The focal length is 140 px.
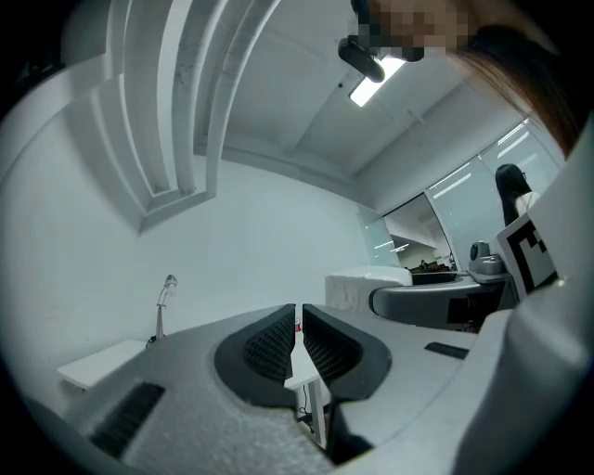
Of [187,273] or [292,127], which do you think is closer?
[187,273]

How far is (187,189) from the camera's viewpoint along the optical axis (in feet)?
3.196

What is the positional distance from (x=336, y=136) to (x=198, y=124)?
2258 millimetres

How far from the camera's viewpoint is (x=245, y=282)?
998 millimetres

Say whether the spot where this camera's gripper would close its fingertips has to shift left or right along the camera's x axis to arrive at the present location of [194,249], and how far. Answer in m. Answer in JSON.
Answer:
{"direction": "left", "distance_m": 0.778}

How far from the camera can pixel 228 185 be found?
124.5 centimetres

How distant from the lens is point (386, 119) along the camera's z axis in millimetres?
1847

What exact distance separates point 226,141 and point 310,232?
5.651ft

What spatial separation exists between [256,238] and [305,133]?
2.110 m

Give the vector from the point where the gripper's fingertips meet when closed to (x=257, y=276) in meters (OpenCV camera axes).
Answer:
(-0.334, 0.256, 0.954)

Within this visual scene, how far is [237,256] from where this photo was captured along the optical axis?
3.419 ft

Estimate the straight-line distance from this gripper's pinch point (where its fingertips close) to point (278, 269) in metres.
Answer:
1.107

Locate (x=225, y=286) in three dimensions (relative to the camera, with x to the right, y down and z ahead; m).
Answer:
(-0.525, 0.356, 0.916)

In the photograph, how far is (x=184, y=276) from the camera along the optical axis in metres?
0.793

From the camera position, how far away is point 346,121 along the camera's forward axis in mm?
1932

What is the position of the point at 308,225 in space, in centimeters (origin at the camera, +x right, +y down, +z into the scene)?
(11.2, -12.6, 155.6)

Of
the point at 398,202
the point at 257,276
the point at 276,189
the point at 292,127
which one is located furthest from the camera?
the point at 398,202

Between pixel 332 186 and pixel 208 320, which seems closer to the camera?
pixel 208 320

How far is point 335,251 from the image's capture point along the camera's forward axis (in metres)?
1.616

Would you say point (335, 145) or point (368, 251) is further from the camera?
point (335, 145)

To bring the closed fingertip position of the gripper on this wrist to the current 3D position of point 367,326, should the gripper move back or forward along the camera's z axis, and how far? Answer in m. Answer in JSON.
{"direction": "back", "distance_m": 0.045}

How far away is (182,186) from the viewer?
91.9 cm

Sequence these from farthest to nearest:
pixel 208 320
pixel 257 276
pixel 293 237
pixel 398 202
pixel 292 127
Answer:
pixel 398 202, pixel 292 127, pixel 293 237, pixel 257 276, pixel 208 320

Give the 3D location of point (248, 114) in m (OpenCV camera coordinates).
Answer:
(-0.727, -1.776, 1.574)

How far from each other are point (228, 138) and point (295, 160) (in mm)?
1104

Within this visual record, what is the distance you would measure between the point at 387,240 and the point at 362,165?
5.748ft

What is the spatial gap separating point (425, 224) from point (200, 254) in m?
5.807
